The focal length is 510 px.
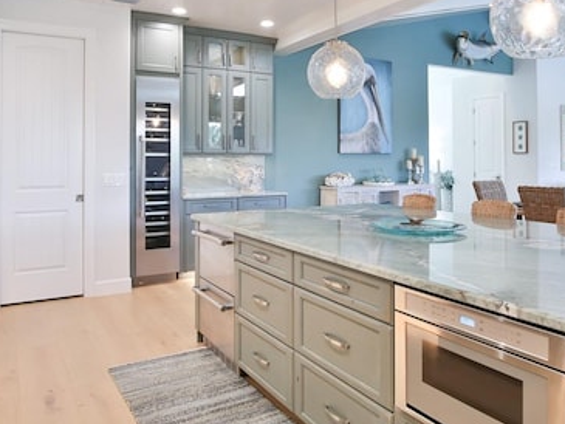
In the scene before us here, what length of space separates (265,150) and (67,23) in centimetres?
244

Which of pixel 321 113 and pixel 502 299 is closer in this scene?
pixel 502 299

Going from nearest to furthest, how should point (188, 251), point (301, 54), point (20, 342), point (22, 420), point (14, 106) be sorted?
point (22, 420), point (20, 342), point (14, 106), point (188, 251), point (301, 54)

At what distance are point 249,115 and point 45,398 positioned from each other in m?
3.79

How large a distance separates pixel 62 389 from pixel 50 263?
6.57 feet

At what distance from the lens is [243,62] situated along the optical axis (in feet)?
18.8

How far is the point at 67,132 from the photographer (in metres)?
4.57

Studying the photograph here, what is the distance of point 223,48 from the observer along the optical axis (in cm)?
561

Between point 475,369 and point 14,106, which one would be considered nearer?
point 475,369

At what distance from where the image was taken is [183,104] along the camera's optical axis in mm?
5396

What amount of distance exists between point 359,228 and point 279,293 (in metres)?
0.55

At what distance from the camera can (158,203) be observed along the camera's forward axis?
509 centimetres

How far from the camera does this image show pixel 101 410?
2.60 metres

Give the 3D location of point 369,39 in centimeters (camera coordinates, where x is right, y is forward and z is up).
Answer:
(117, 668, 233)

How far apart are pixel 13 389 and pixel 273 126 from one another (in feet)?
13.0

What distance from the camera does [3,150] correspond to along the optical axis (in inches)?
170

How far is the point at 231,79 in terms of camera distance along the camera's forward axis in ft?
18.6

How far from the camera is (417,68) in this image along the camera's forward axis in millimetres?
7121

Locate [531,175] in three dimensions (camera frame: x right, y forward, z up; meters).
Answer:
(4.03, 8.13, 0.60)

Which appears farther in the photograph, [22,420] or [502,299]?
[22,420]

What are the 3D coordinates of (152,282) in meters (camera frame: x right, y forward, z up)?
(-1.32, 5.20, -0.70)

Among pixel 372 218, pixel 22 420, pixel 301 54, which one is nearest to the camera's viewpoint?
pixel 22 420

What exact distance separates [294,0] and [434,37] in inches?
137
